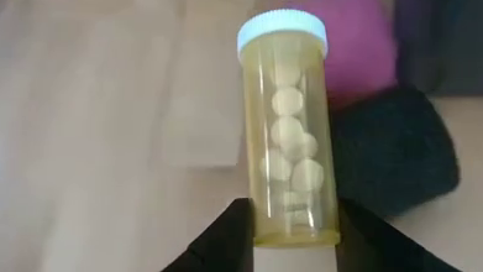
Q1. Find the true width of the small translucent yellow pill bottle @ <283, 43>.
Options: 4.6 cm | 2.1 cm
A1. 2.1 cm

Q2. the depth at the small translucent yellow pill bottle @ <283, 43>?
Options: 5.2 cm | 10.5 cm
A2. 10.5 cm

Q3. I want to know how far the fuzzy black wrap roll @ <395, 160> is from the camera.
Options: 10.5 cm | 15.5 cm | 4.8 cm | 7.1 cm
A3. 15.5 cm

